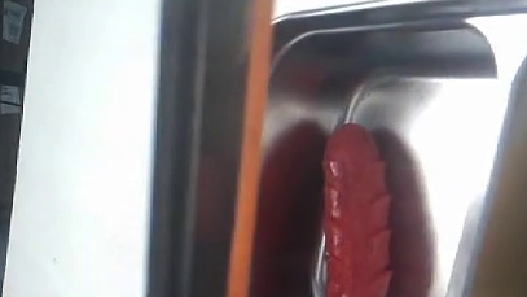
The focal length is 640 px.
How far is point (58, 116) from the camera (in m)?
0.72
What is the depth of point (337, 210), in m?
0.28
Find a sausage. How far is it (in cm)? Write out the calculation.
Position in the image: (358, 197)
Edges: (324, 228), (389, 228)
Span in pixels = 389 − 324 = 65 px
Physical span ≈ 2.8 cm
Distance = focal length × physical span ÷ span in pixels = 640 × 2.8 ÷ 65 = 27.6 cm
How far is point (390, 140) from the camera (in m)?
0.29
